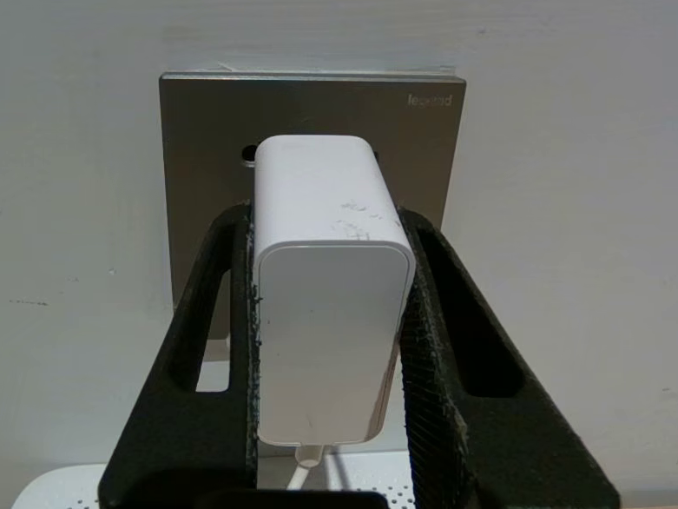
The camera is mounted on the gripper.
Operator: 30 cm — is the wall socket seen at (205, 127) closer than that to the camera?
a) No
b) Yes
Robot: b
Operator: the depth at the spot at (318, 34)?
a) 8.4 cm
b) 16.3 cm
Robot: b
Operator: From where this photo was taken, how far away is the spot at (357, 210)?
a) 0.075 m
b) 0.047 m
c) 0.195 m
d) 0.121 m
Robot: d
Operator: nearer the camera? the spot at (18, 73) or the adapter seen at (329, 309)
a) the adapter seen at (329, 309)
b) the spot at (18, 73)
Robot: a
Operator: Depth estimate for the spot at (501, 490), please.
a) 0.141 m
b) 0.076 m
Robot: b
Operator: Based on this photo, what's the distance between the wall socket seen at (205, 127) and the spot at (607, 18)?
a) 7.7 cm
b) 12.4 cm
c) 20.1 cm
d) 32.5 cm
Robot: b
